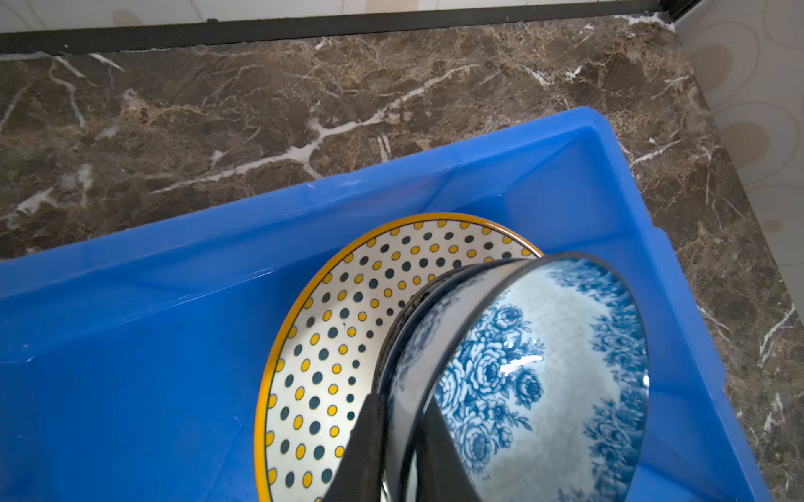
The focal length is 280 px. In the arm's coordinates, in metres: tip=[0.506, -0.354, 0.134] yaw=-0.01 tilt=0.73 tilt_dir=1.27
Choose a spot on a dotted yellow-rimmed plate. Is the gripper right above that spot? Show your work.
Dotted yellow-rimmed plate: pixel (325, 352)
Going straight down, the gripper lands at: (396, 414)
Error right in the image ≈ -0.022 m
Error up in the image ≈ 0.012 m
Image right, in the arm's axes = (cos(yaw), sin(yaw)) = (cos(-0.01), sin(-0.01)) = (1.000, -0.010)
Image up, in the arm's axes = (-sin(yaw), cos(yaw)) = (0.010, 1.000)
Move = error right × image right + error up × image up = -0.022 × (1.000, -0.010) + 0.012 × (0.010, 1.000) = (-0.022, 0.012) m
Goal = tip + move = (0.506, -0.354) + (-0.022, 0.012) = (0.484, -0.342) m
Length of the move = √((-0.022)² + 0.012²) = 0.025 m
Lined up (within 0.02 m)? 0.025 ≥ 0.02, so no
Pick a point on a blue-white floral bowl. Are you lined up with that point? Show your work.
Blue-white floral bowl: pixel (526, 352)
Going straight down, the gripper lands at: (396, 414)
Error right in the image ≈ 0.069 m
Error up in the image ≈ 0.014 m
Image right, in the arm's axes = (cos(yaw), sin(yaw)) = (cos(-0.01), sin(-0.01)) = (1.000, -0.010)
Image up, in the arm's axes = (-sin(yaw), cos(yaw)) = (0.010, 1.000)
Move = error right × image right + error up × image up = 0.069 × (1.000, -0.010) + 0.014 × (0.010, 1.000) = (0.069, 0.013) m
Goal = tip + move = (0.506, -0.354) + (0.069, 0.013) = (0.575, -0.341) m
Length of the move = √(0.069² + 0.013²) = 0.070 m
Lined up (within 0.02 m)? 0.070 ≥ 0.02, so no
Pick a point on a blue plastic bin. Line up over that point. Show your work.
Blue plastic bin: pixel (140, 316)
Going straight down, the gripper lands at: (396, 414)
Error right in the image ≈ -0.131 m
Error up in the image ≈ 0.032 m
Image right, in the arm's axes = (cos(yaw), sin(yaw)) = (cos(-0.01), sin(-0.01)) = (1.000, -0.010)
Image up, in the arm's axes = (-sin(yaw), cos(yaw)) = (0.010, 1.000)
Move = error right × image right + error up × image up = -0.131 × (1.000, -0.010) + 0.032 × (0.010, 1.000) = (-0.131, 0.033) m
Goal = tip + move = (0.506, -0.354) + (-0.131, 0.033) = (0.375, -0.321) m
Length of the move = √((-0.131)² + 0.033²) = 0.135 m
Lined up before moving (within 0.02 m)? 0.135 ≥ 0.02, so no
